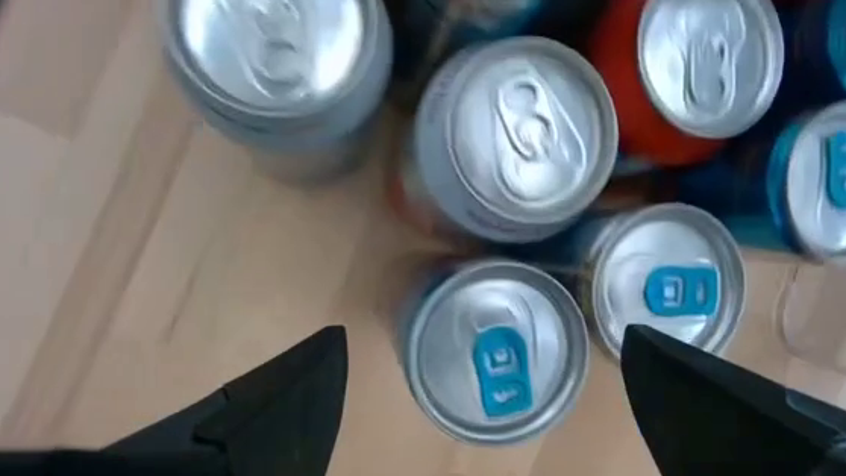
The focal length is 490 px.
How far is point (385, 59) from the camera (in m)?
0.146
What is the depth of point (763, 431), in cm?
7.0
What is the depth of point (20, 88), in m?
0.226
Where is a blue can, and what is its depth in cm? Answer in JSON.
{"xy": [807, 190], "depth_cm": 15.7}
